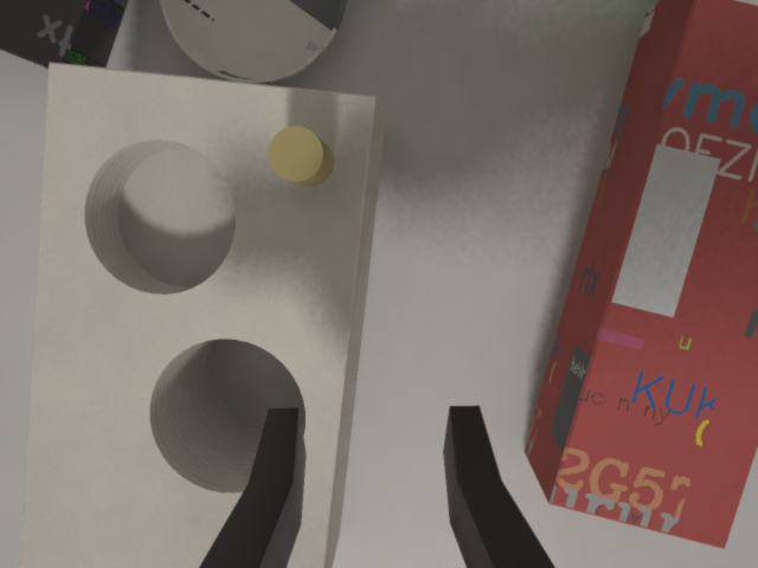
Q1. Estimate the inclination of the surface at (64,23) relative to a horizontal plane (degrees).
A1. 0

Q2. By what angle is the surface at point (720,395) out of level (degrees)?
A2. 0

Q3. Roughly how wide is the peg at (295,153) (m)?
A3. 0.013

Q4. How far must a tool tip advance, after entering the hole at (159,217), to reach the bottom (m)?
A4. 0.020

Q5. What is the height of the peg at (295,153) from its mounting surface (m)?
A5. 0.021

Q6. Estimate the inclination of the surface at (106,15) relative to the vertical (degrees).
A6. 0

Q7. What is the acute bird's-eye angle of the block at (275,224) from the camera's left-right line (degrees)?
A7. 84

